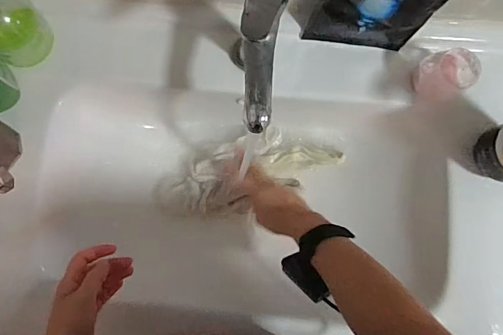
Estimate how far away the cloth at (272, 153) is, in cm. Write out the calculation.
Edges: (156, 198), (338, 148)
Actual size ≈ 31.7 cm
Size in pixels = sqrt((338 - 156)^2 + (198 - 148)^2) = 189 px
Focal length ≈ 390 px
Depth = focal length * actual size / size in pixels = 390 * 31.7 / 189 = 65.4 cm
